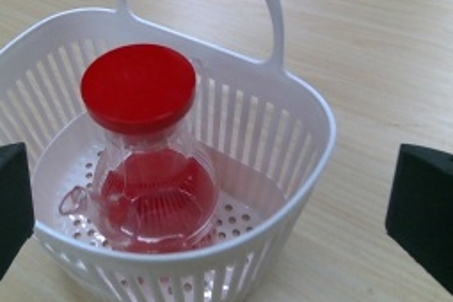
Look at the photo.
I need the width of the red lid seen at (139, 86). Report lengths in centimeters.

approx. 4.2 cm

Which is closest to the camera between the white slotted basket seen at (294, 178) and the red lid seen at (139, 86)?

the red lid

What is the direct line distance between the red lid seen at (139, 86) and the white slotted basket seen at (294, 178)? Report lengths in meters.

approx. 0.095 m

